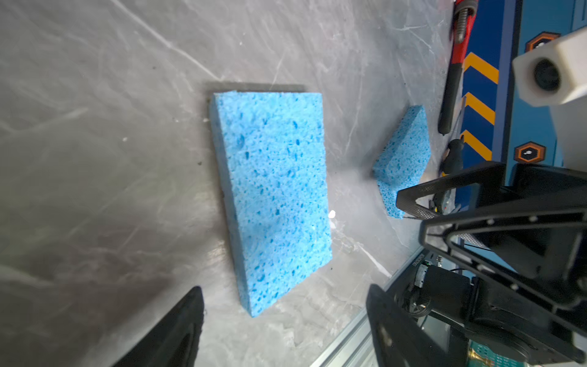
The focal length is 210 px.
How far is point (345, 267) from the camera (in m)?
0.205
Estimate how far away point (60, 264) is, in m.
0.078
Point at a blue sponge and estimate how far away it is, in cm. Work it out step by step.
Location: (267, 127)
Edge pixels: (264, 92), (278, 298)
Span in pixels = sqrt((278 - 264)^2 + (298 - 92)^2) = 206 px
Physical span: about 12.0 cm
Depth = focal length * physical span / span in pixels = 210 * 12.0 / 206 = 12.2 cm
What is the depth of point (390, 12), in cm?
21.9
